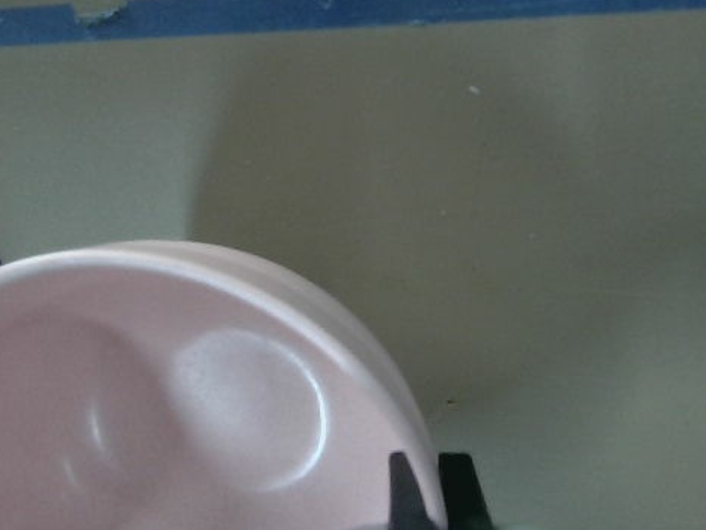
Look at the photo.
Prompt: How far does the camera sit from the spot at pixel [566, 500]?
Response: 200 mm

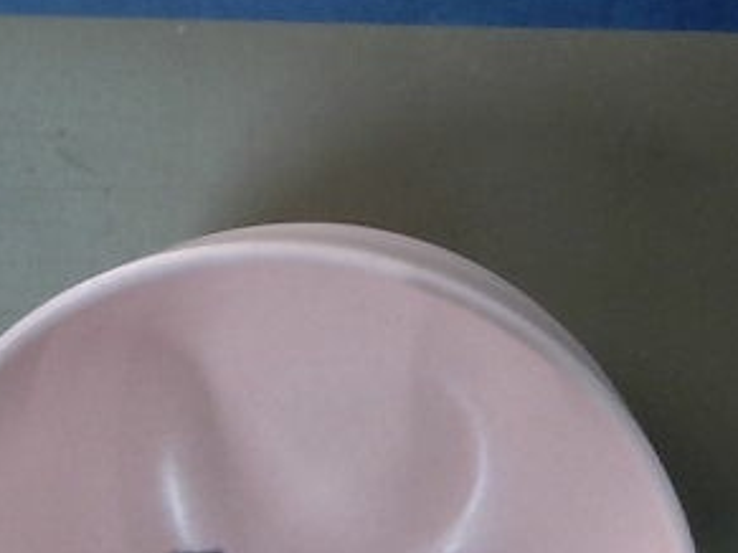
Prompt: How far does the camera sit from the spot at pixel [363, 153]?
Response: 212 mm

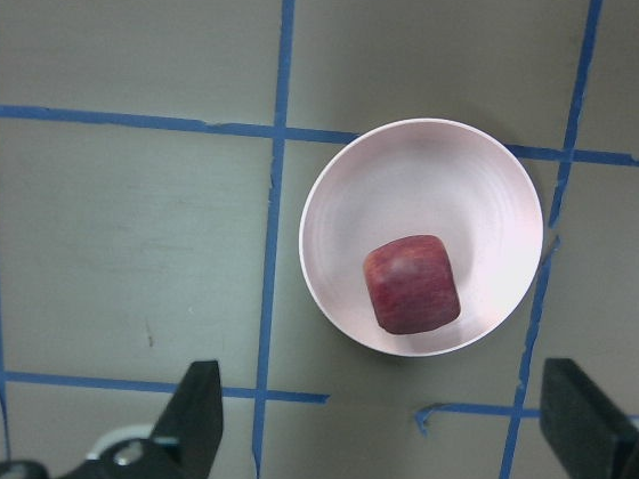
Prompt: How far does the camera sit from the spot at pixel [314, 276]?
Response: 442 mm

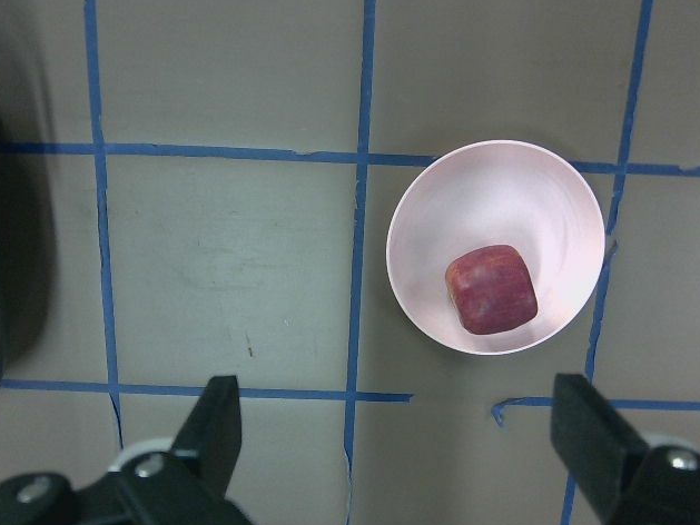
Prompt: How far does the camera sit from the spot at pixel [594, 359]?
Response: 519 mm

